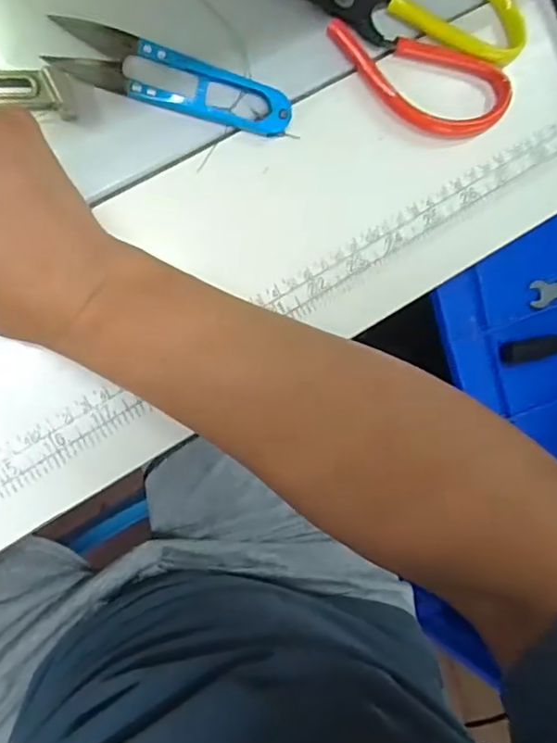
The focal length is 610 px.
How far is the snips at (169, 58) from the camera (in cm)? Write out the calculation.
Edge pixels: (52, 20), (290, 101)
Actual size ≈ 12.3 cm
Size in pixels = √((290 - 52)² + (101 - 20)²) = 251 px
Distance from the camera = focal length × actual size / size in pixels = 610 × 12.3 / 251 = 29.9 cm
